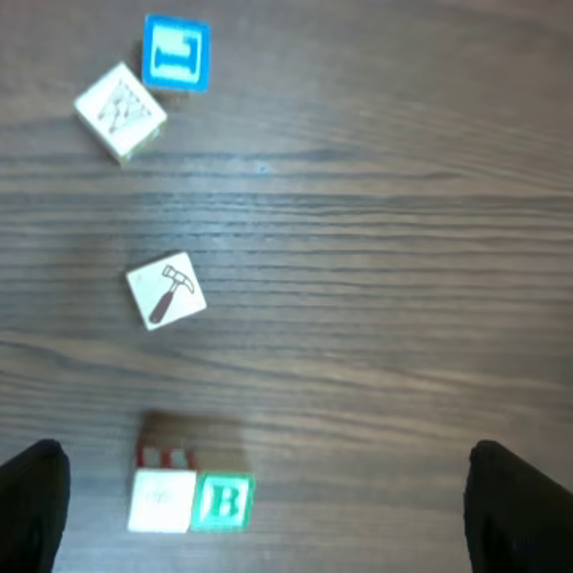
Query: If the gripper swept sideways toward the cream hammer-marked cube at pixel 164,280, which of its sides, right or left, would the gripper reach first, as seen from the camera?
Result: right
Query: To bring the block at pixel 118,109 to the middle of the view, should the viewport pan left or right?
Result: left
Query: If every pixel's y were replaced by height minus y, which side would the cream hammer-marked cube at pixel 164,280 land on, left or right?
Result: left
